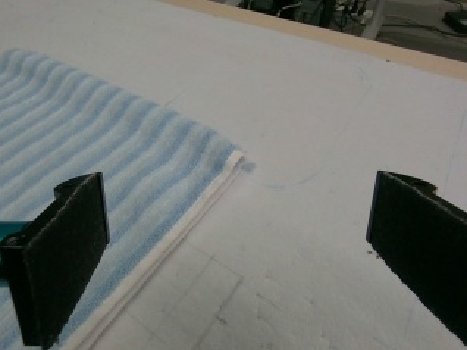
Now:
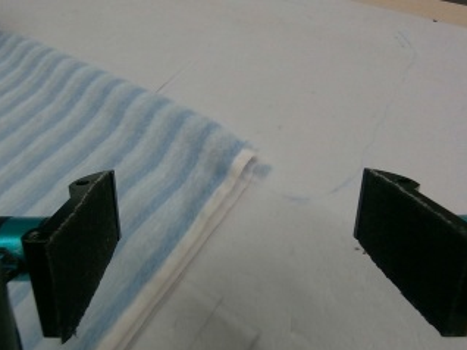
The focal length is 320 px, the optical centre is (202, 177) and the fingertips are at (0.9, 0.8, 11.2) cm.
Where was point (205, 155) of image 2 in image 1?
[207, 155]
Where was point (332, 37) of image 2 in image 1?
[307, 69]
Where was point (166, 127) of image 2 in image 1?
[175, 133]
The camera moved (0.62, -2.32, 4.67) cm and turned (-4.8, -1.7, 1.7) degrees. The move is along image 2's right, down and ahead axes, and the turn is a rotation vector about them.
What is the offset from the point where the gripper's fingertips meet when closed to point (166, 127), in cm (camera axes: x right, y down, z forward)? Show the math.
In image 1: (175, 133)
Lens distortion: small
Without the rotation = (175, 133) rotated by (4.8, 1.7, -1.7) degrees = (182, 106)
Parallax in y = 106 − 127 = -21 px
Pixels from centre = 106 − 177 = -71 px
Depth = (focal length × move down − pixels from centre × move ahead) ÷ parallax = (320 × (-2.32) − (-71) × 4.67) ÷ (-21) = (-742.4 − (-331.57)) ÷ (-21) = -410.83 ÷ (-21) = 19.6 cm
Right of the camera = (x − centre x) × depth ÷ focal length = (166 − 202) × 19.6 ÷ 320 = -2.2 cm
Down from the camera = (y − centre y) × depth ÷ focal length = (127 − 177) × 19.6 ÷ 320 = -3.1 cm
From the fingertips = (right, down, depth) − fingertips = (-2.2, -3.1, 19.6) − (0.9, 0.8, 11.2) = (-3.1, -3.9, 8.4) cm
Between the fingers? no
